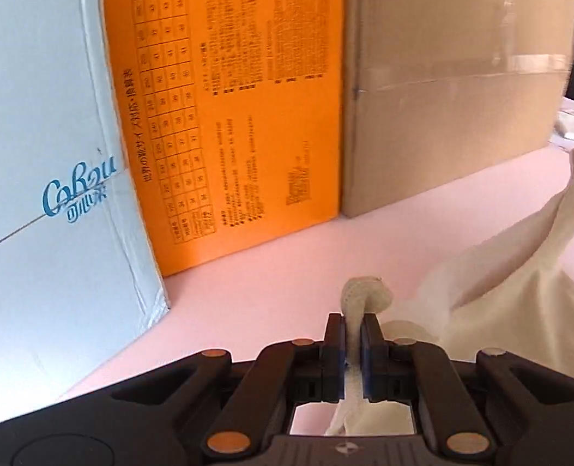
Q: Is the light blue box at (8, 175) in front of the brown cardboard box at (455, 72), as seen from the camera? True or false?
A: true
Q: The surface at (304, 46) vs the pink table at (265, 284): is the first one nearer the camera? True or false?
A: true
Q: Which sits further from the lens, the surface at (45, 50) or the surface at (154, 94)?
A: It's the surface at (154, 94).
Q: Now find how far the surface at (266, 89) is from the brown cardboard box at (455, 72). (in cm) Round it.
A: I'd say 22 cm.
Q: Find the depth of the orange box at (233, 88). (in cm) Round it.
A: The camera is 32 cm from the orange box at (233, 88).
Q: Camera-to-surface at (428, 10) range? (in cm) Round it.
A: The camera is 33 cm from the surface at (428, 10).
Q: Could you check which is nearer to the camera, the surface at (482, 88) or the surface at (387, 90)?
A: The surface at (387, 90) is closer.
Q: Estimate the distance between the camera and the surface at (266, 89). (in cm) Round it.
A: That's 33 cm.
